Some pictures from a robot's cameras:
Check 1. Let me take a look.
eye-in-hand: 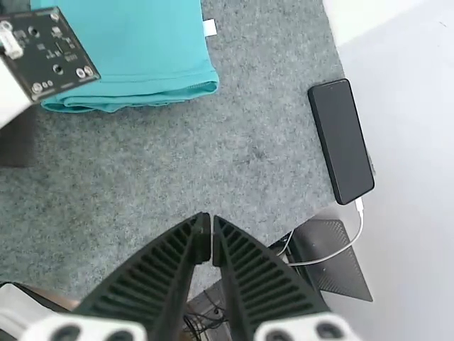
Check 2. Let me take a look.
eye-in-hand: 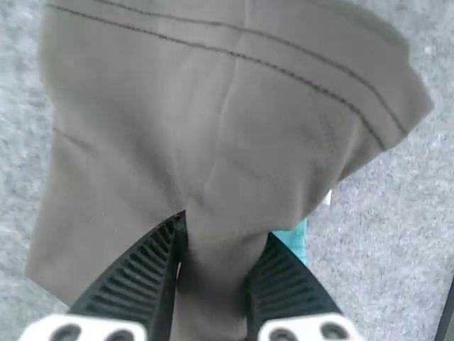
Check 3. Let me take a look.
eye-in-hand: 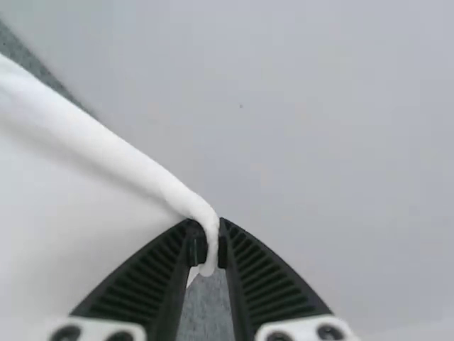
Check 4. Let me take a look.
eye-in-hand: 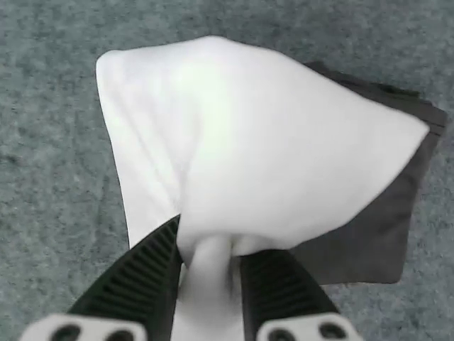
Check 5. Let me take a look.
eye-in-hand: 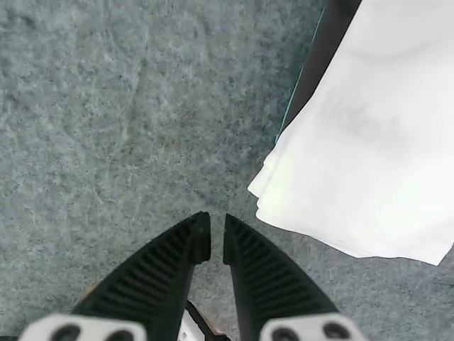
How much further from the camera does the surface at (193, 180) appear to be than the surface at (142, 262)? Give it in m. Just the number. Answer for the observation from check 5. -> 0.142
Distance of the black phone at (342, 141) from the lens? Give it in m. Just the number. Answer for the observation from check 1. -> 0.443
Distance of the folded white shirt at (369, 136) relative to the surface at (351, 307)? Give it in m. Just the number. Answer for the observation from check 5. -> 0.180
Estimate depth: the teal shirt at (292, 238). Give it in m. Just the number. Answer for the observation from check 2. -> 0.214
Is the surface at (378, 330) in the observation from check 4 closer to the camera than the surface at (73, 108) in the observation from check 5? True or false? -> false
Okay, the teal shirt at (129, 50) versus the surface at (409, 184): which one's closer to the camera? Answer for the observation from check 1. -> teal shirt at (129, 50)
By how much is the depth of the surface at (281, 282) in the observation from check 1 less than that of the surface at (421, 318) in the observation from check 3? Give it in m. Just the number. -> 0.397
